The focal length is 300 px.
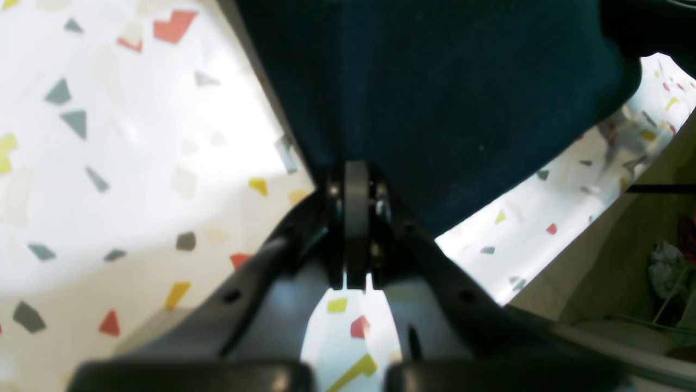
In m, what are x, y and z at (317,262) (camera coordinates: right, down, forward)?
(-0.011, 0.019, 0.090)

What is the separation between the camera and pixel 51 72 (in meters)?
0.090

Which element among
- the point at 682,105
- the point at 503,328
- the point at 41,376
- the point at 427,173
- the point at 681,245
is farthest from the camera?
the point at 681,245

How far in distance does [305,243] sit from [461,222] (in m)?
0.092

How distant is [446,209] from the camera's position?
0.472 ft

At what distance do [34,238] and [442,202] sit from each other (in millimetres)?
150

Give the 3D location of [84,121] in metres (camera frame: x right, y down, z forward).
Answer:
(-0.086, -0.025, 0.093)

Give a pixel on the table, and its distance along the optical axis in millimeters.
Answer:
[110, 164], 95 millimeters

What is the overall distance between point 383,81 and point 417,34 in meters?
0.032

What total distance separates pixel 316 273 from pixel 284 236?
0.017 meters

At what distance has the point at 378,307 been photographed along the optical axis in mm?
128

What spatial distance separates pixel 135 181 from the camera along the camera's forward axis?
9.8 centimetres

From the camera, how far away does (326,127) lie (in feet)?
0.403

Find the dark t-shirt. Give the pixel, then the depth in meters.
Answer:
(446, 81), 0.149 meters

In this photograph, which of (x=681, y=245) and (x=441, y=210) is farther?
(x=681, y=245)

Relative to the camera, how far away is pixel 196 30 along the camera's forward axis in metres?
0.105

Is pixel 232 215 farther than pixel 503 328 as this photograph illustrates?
Yes

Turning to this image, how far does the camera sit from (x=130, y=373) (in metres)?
0.038

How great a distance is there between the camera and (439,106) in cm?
14.7
